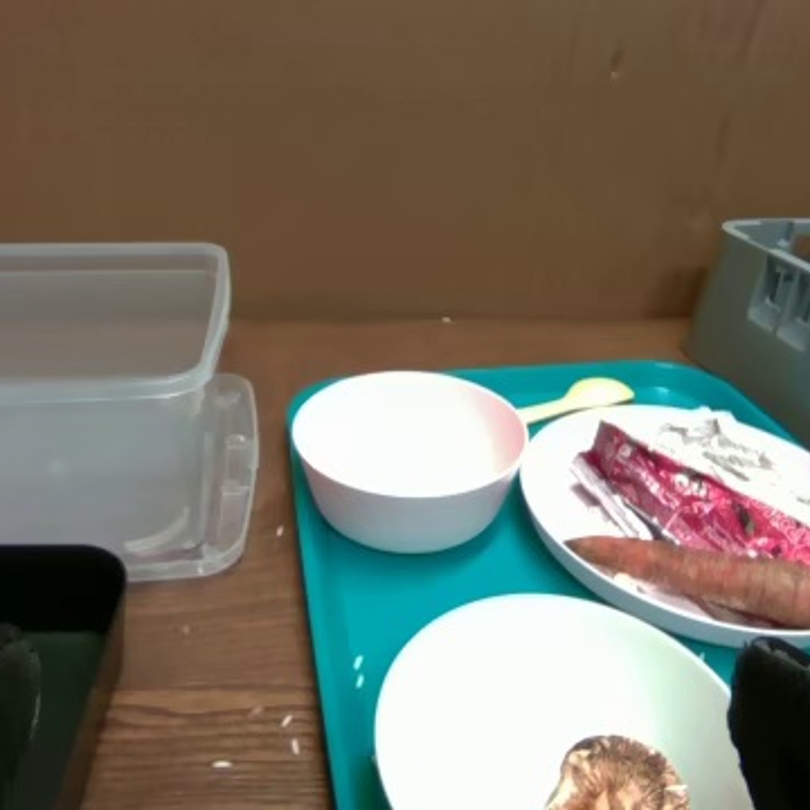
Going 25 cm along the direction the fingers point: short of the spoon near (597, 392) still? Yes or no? yes
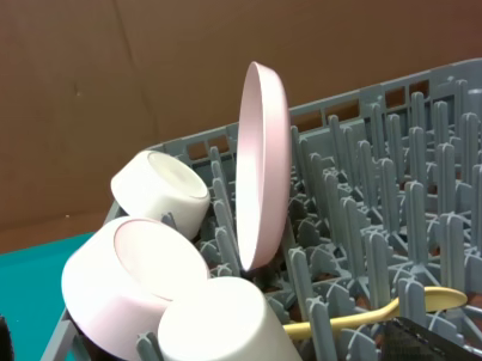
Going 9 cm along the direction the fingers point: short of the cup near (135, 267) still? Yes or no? yes
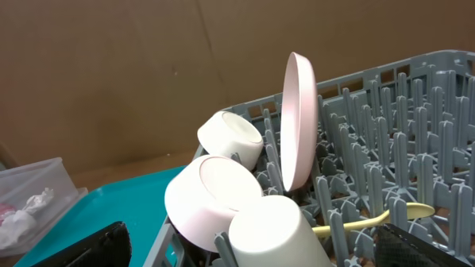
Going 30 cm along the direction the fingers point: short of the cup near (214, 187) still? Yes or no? no
